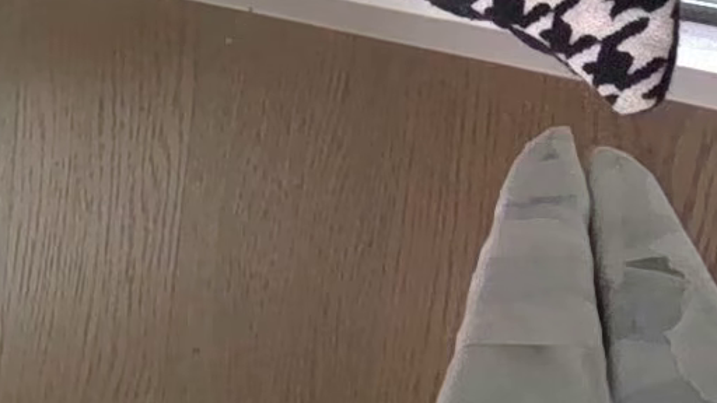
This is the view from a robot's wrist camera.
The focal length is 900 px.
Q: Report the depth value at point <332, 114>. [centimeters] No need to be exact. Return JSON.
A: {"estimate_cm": 46}
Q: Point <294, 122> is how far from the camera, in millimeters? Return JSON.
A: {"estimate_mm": 466}
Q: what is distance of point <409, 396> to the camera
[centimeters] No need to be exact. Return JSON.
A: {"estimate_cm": 46}
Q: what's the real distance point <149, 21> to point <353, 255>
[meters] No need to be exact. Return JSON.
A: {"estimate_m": 0.17}
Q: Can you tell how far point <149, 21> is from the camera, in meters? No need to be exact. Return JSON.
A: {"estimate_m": 0.50}
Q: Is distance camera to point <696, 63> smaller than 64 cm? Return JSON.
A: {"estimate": true}
